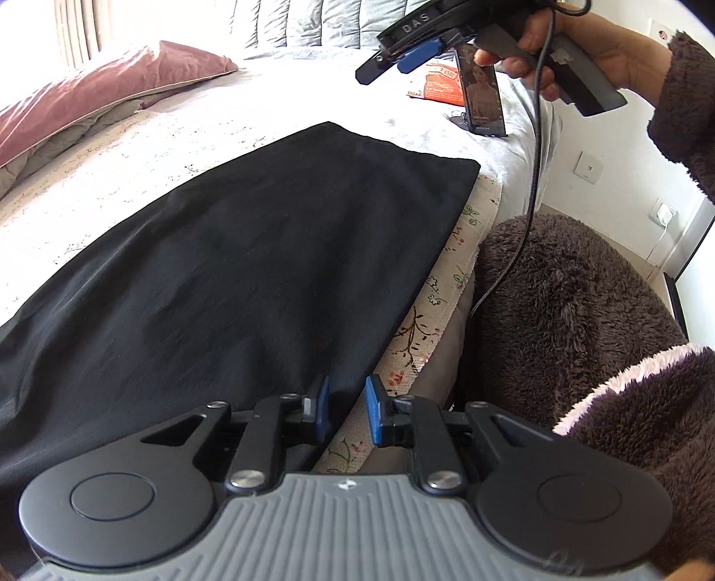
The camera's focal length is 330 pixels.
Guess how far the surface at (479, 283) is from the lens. about 23.3 centimetres
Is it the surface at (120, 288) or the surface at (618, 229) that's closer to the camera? the surface at (120, 288)
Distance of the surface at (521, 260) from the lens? about 21.4 centimetres
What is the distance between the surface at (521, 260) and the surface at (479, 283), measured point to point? about 3.6 centimetres
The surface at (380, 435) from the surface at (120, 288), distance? about 21.3 centimetres
